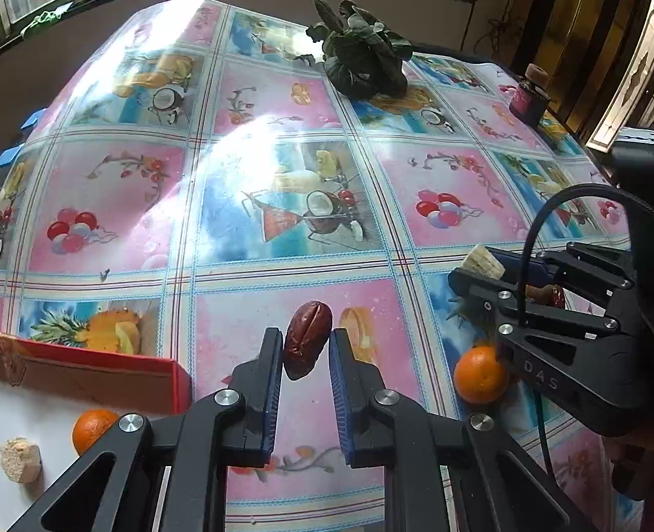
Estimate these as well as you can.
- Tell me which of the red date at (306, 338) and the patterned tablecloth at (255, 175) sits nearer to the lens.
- The red date is the nearer one.
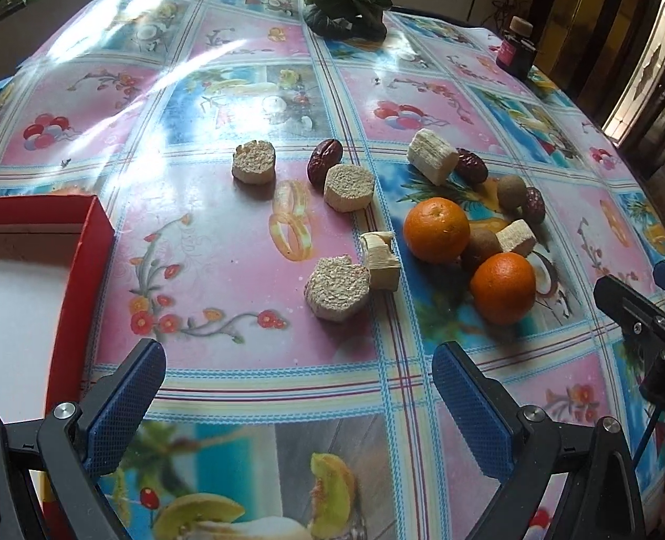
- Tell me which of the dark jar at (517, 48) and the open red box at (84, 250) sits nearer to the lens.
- The open red box is the nearer one.
